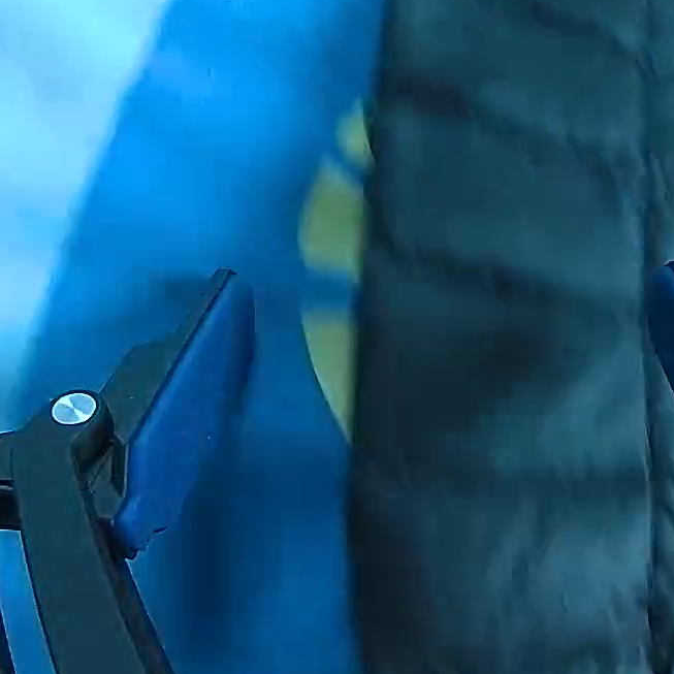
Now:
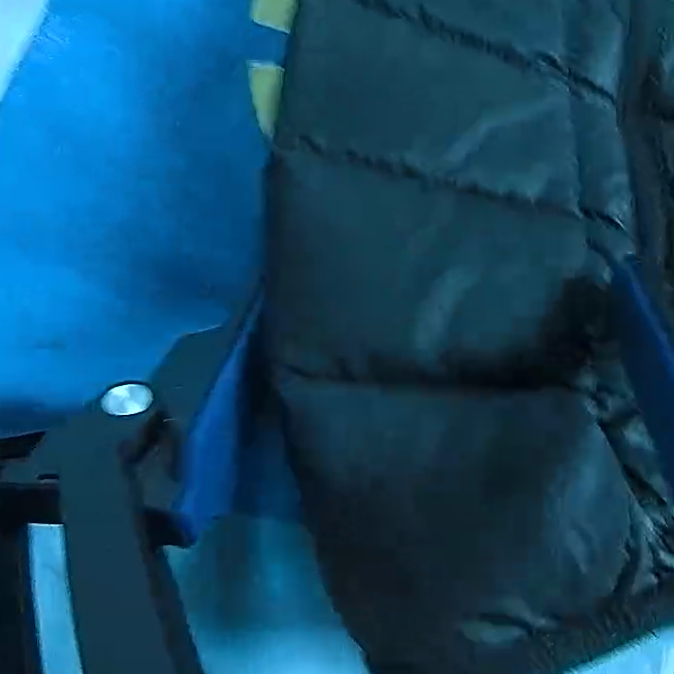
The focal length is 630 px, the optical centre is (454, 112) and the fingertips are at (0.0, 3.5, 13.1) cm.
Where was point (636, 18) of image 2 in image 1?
out of view
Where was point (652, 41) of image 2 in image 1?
out of view
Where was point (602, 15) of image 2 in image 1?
out of view
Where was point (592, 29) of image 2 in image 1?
[668, 256]
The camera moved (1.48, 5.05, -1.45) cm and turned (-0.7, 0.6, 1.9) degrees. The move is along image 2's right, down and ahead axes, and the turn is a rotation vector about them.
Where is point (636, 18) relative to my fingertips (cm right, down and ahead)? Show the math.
Match in image 1: out of view, so can't triangulate
Estimated depth ~ 16.7 cm
Right of the camera ~ 5.0 cm
Down from the camera ~ -2.6 cm
Offset = (right, down, depth) - fingertips = (5.0, -2.6, 16.7) - (0.0, 3.5, 13.1) = (5.0, -6.1, 3.6) cm
Between the fingers? no
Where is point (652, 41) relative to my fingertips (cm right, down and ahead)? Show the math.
Match in image 1: out of view, so can't triangulate
Estimated depth ~ 16.5 cm
Right of the camera ~ 5.4 cm
Down from the camera ~ -1.9 cm
Offset = (right, down, depth) - fingertips = (5.4, -1.9, 16.5) - (0.0, 3.5, 13.1) = (5.4, -5.4, 3.4) cm
Between the fingers? no
